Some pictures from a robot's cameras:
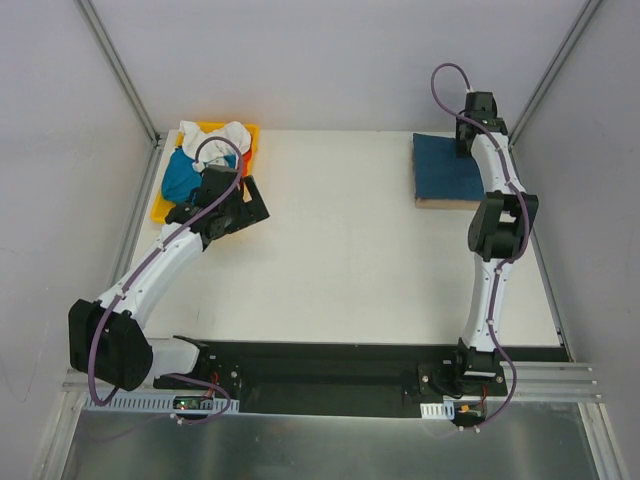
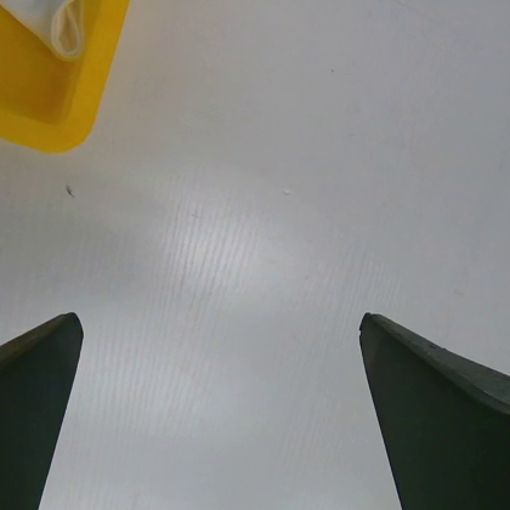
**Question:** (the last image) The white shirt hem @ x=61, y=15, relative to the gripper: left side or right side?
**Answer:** left

